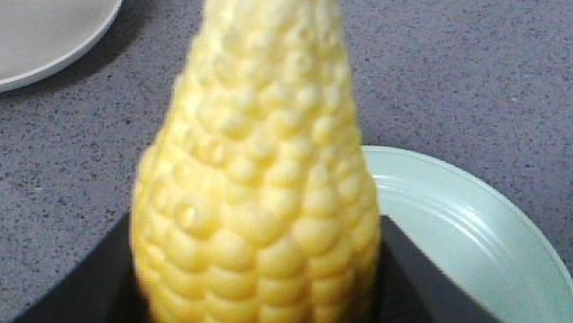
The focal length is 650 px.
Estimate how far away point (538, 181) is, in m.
0.40
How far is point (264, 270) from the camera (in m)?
0.09
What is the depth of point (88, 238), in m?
0.37
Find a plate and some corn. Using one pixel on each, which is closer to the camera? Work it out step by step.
Plate: at (473, 232), depth: about 36.5 cm
Corn: at (255, 234), depth: about 8.4 cm
Comparison: 8.4 < 36.5
Closer to the camera: corn
